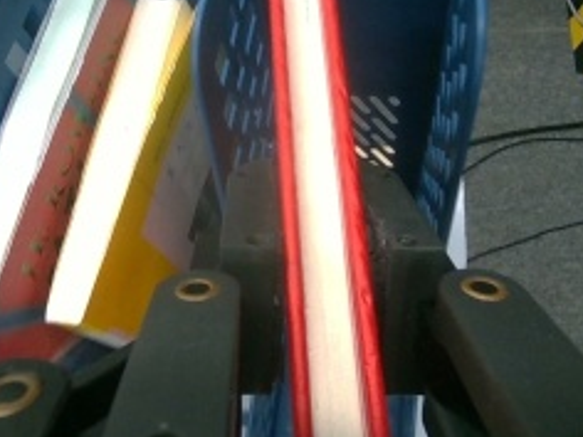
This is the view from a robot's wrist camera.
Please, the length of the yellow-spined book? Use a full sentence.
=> The length of the yellow-spined book is about 0.141 m.
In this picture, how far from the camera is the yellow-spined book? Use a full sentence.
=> The z-distance from the camera to the yellow-spined book is 0.203 m.
